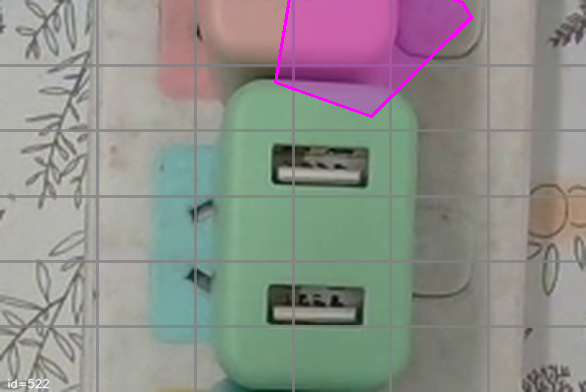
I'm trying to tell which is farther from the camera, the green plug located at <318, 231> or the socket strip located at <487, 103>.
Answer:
socket strip
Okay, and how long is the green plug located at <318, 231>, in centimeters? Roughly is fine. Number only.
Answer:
4
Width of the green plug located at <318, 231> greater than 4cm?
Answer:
No
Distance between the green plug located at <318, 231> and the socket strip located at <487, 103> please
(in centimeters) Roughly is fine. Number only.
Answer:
6
